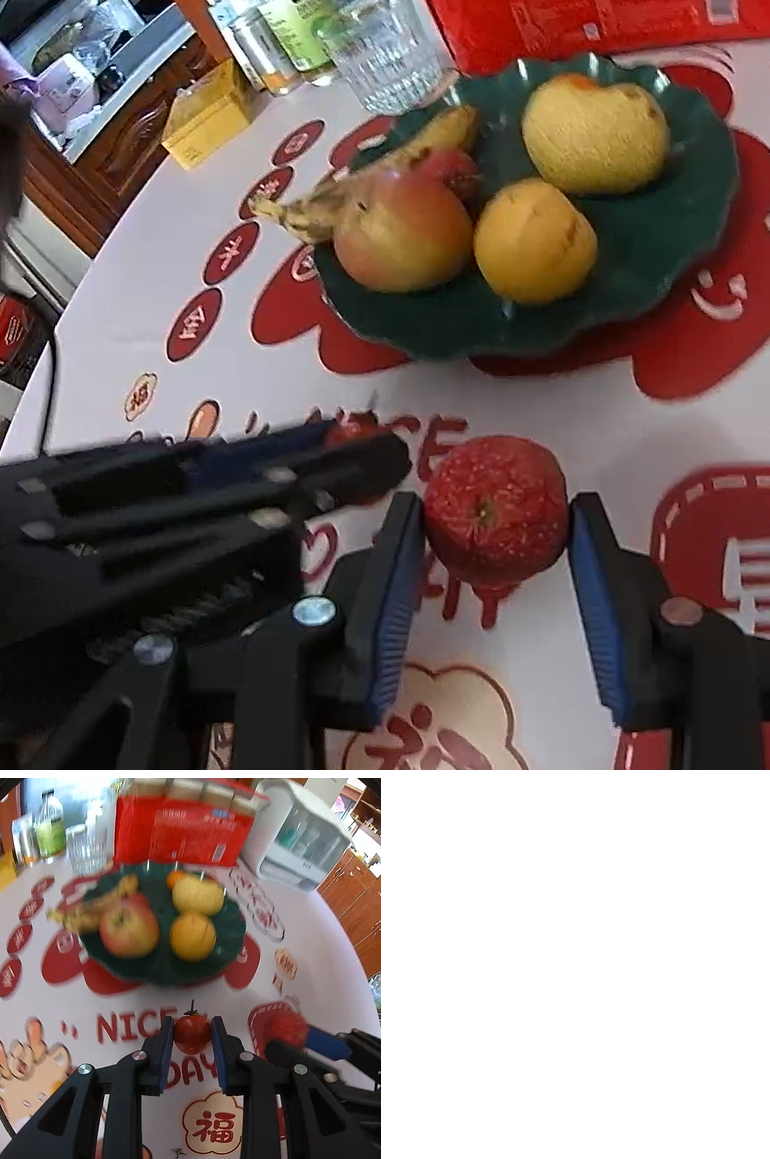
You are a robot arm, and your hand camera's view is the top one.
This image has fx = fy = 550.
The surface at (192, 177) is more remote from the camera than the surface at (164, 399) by 7.6 in.
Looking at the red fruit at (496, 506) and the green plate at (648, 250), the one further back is the green plate.
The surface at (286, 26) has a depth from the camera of 18.2 in.
